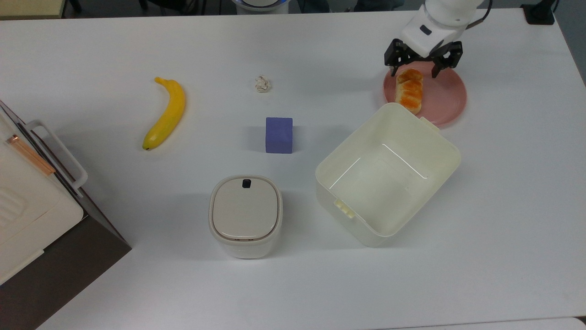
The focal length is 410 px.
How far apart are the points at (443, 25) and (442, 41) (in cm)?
3.2
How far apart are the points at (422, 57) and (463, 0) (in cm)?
19.1
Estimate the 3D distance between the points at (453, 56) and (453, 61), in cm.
2.0
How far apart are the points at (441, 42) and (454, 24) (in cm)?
3.7
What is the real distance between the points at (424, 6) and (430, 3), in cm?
2.2
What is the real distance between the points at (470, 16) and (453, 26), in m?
0.03
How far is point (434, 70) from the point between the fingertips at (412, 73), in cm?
4.6
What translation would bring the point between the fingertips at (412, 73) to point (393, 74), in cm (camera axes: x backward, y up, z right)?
1.1, -0.6, -4.5
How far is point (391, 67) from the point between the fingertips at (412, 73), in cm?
6.4
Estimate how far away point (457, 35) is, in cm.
73.5
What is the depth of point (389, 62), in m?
0.87
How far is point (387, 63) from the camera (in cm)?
86.7
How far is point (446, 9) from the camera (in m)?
0.68
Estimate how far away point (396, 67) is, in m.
0.89
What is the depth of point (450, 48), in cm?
82.9
